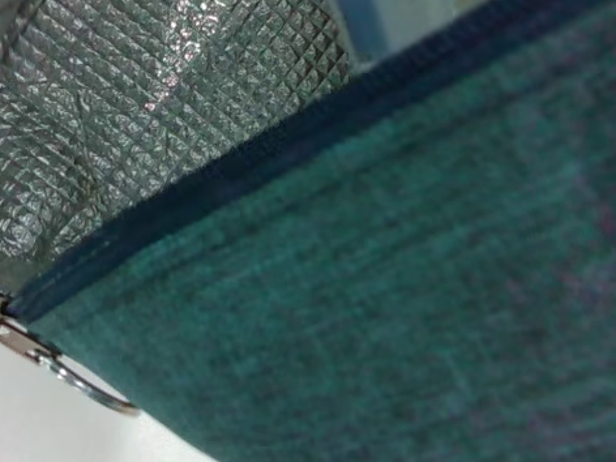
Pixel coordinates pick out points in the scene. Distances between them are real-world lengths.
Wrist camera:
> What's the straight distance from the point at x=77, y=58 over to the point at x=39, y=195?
4.3 centimetres.
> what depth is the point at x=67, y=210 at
24.1 centimetres.
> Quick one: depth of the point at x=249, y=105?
24.7 centimetres.
